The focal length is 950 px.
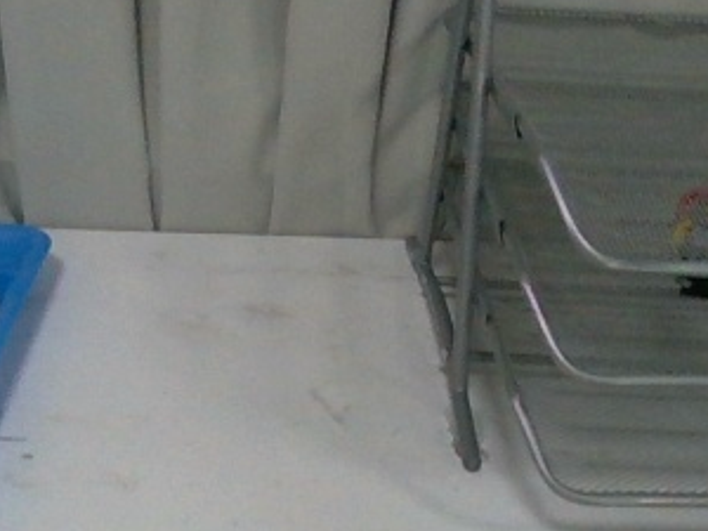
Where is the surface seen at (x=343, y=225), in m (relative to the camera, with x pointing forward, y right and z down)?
(0.751, -0.010, -0.031)

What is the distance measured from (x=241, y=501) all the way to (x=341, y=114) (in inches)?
12.67

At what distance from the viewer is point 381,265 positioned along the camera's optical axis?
731mm

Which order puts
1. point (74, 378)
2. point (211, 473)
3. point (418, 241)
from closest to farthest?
point (211, 473) → point (74, 378) → point (418, 241)

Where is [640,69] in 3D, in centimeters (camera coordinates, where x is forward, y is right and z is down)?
(69.8, 20.1, -13.7)

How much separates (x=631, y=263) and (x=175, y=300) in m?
0.35

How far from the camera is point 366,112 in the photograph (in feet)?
2.29

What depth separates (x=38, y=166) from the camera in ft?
2.31

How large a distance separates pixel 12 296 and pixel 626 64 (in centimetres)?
45.3

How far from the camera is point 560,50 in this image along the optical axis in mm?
685

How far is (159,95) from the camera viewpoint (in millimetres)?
688

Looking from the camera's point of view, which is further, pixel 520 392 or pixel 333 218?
pixel 333 218

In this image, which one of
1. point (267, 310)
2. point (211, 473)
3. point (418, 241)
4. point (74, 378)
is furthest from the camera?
point (418, 241)

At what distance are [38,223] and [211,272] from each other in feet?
0.50

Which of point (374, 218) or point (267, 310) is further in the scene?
point (374, 218)

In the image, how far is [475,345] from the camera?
61.7cm

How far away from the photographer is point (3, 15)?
2.104ft

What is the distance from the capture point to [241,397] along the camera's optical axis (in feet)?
1.84

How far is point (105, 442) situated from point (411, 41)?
1.146ft

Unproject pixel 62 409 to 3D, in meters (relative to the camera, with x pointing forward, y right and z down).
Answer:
(0.536, -0.171, 0.084)

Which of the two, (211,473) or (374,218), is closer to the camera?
(211,473)

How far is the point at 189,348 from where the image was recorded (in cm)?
60.4

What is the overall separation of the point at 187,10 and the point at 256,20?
50 mm
